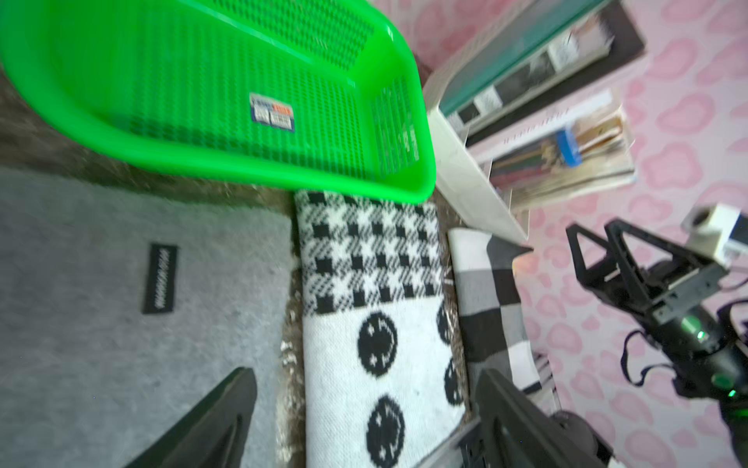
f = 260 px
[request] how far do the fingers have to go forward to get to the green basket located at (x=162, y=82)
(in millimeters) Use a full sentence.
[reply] The remaining forward travel before the fingers are even with the green basket located at (x=162, y=82) is 234 millimeters.
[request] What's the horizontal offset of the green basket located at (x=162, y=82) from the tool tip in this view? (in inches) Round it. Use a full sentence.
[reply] To be in line with the green basket located at (x=162, y=82), the fingertips should slide 8 inches to the left.
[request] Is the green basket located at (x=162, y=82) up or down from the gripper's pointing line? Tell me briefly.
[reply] Shift up.
